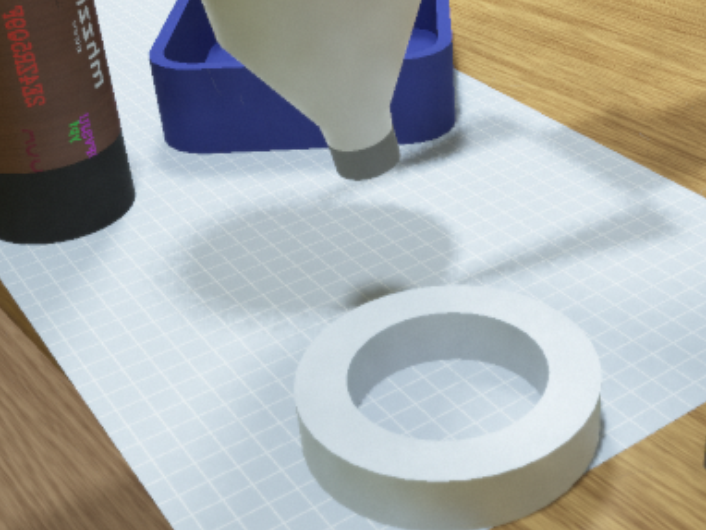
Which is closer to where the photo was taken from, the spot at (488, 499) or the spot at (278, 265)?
the spot at (488, 499)
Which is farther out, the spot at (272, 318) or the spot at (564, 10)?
the spot at (564, 10)
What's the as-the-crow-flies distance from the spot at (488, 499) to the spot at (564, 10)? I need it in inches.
roughly 19.9 inches
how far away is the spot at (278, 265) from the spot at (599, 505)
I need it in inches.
roughly 8.3 inches
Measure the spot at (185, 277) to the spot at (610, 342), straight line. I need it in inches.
roughly 7.9 inches
